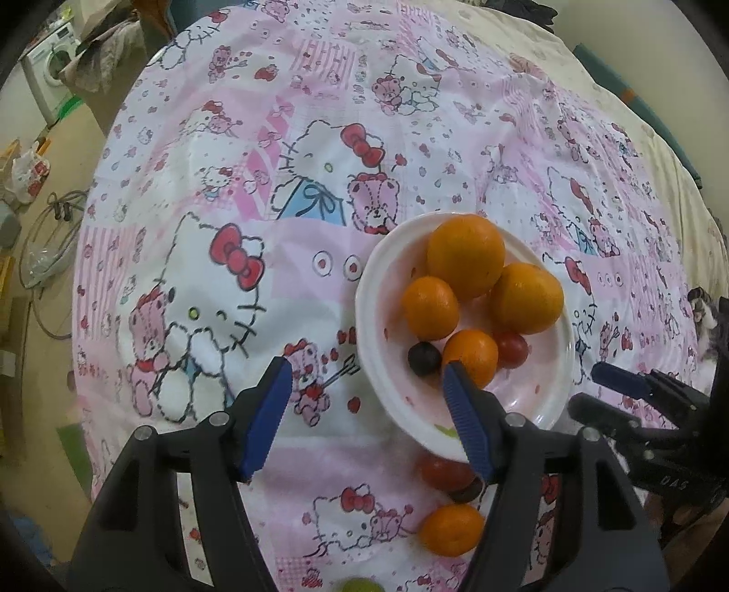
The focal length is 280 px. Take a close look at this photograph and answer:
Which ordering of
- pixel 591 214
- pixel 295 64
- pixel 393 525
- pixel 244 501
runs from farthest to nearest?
pixel 591 214 > pixel 295 64 > pixel 393 525 > pixel 244 501

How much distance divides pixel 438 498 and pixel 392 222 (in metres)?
0.216

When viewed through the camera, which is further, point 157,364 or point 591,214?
point 591,214

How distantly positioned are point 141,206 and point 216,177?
7.8 centimetres

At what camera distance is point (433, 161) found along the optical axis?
24.4cm

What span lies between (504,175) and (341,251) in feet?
0.722

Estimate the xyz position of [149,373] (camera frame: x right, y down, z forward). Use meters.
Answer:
(-0.136, 0.051, 0.132)

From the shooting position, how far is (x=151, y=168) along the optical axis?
185 millimetres

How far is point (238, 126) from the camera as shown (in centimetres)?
21.0

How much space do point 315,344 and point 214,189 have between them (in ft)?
0.441

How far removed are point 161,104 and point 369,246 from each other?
268mm

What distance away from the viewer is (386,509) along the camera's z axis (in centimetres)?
14.8

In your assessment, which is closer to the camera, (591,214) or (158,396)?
(158,396)

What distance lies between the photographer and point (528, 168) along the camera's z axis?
299mm

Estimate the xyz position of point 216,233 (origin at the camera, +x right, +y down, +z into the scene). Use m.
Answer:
(-0.099, -0.039, 0.165)

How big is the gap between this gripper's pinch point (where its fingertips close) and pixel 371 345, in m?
0.038

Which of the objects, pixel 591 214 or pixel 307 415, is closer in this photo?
pixel 307 415

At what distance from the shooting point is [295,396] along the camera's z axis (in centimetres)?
15.7

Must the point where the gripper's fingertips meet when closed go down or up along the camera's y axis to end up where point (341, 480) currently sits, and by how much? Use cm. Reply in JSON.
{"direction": "down", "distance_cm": 8.5}

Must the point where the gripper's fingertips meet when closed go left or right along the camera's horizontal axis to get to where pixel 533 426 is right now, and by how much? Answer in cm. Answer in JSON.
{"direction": "right", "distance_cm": 5.1}

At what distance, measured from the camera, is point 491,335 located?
21.3 cm

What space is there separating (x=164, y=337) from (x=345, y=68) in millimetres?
367

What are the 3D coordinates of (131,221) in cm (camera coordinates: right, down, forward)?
(-20.1, -6.1, 17.2)

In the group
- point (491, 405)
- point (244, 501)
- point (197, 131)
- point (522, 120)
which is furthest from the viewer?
point (522, 120)

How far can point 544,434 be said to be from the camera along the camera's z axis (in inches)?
2.53

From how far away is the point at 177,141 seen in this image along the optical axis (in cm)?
18.8

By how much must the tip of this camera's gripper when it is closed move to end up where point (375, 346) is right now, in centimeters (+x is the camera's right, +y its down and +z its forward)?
(0.6, -0.2, 3.9)
